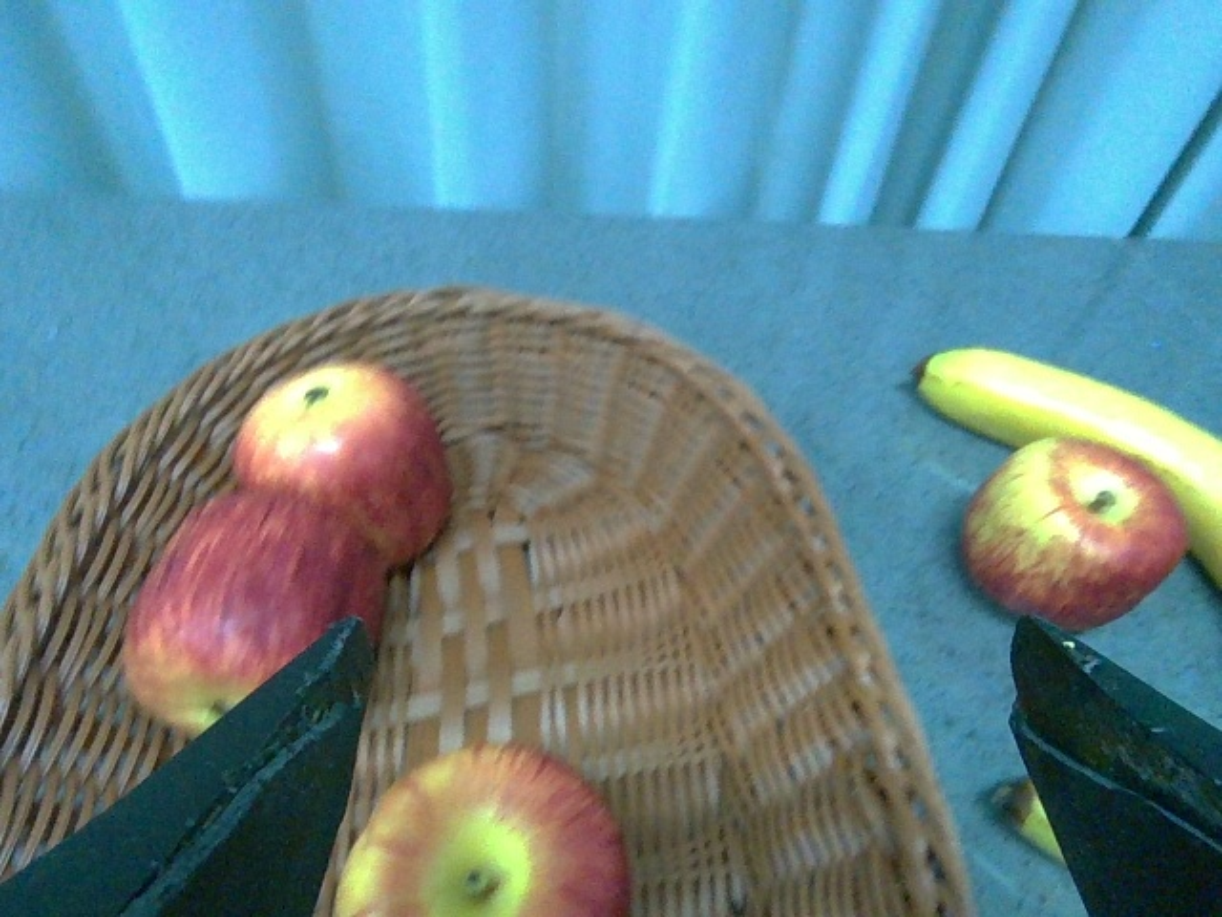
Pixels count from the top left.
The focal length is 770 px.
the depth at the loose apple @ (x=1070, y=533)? Roughly 26.1 centimeters
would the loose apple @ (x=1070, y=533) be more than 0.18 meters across No
